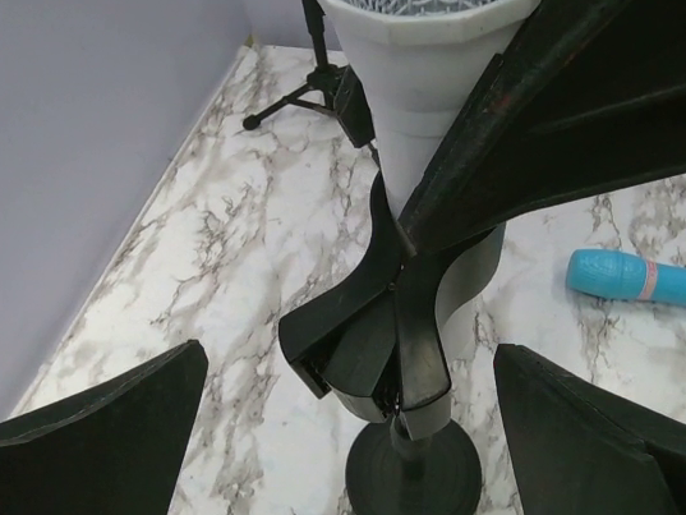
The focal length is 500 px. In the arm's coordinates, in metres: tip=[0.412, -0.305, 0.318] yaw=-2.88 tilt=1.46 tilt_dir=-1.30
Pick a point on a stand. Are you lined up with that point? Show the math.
Stand: pixel (411, 488)
Spot straight below the gripper: (352, 359)
Error right in the picture ≈ 0.003 m
Error up in the picture ≈ 0.025 m (measured in the arm's xy plane; from this camera angle, the point appears below the landing spot)
Picture right, in the arm's axes = (cos(yaw), sin(yaw)) = (cos(-2.88), sin(-2.88)) = (-0.966, -0.259)
Picture up, in the arm's axes = (-sin(yaw), cos(yaw)) = (0.259, -0.966)
Move = error right · picture right + error up · picture up = 0.003 · (-0.966, -0.259) + 0.025 · (0.259, -0.966) = (0.004, -0.025) m
Target = tip + move = (0.412, -0.305) + (0.004, -0.025) = (0.416, -0.330) m
Length of the move = √(0.004² + (-0.025)²) = 0.025 m
Lined up (within 0.02 m)? 0.025 ≥ 0.02, so no
